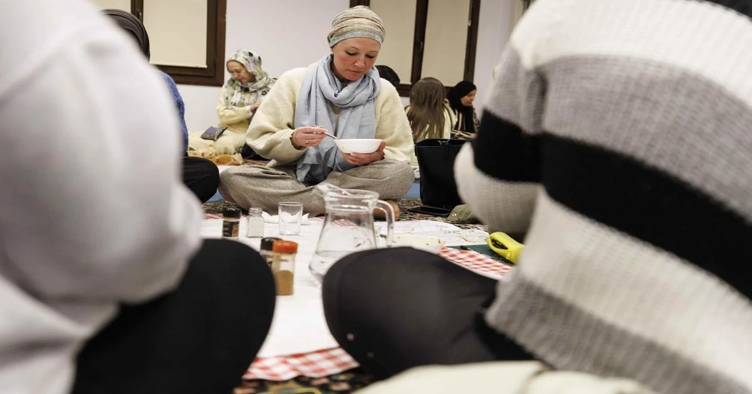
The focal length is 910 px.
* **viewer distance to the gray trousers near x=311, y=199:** 3.47 m
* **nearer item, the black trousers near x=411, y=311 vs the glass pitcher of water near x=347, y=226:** the black trousers
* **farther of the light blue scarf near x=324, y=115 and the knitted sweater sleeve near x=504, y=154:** the light blue scarf
